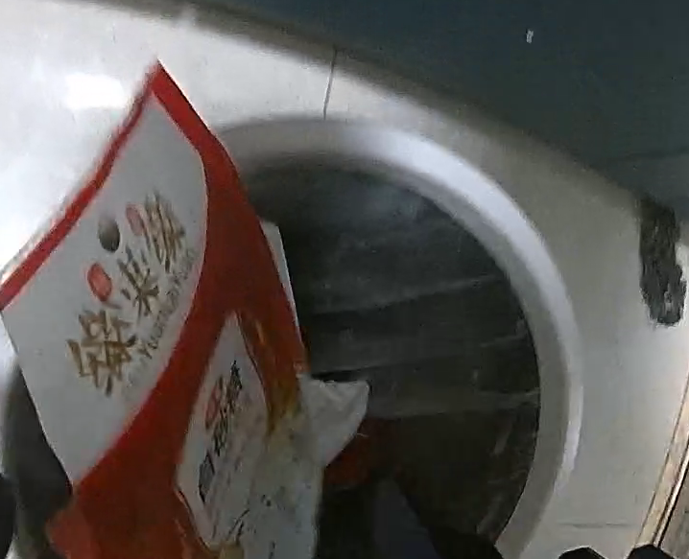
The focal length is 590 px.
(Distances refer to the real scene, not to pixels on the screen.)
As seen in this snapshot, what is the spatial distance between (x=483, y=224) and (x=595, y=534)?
626 millimetres

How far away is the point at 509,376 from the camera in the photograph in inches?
11.92

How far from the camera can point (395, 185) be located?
0.882 ft

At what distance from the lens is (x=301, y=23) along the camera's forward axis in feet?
1.315

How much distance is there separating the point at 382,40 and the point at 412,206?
18.2 centimetres

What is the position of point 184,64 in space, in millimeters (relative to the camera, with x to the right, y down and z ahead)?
(-128, -185, 468)

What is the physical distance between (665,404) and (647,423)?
45mm

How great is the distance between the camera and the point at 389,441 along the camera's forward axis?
368mm

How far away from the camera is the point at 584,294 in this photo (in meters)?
0.644

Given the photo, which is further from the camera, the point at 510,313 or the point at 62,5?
the point at 62,5

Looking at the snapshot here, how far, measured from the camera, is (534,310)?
0.920 feet

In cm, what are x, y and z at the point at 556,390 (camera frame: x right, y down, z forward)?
(10.7, 5.2, 27.7)

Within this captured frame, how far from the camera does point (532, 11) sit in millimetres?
300

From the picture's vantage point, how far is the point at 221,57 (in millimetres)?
479

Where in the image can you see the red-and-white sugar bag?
(179, 434)

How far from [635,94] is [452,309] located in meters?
0.203

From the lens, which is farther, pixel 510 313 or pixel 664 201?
pixel 664 201
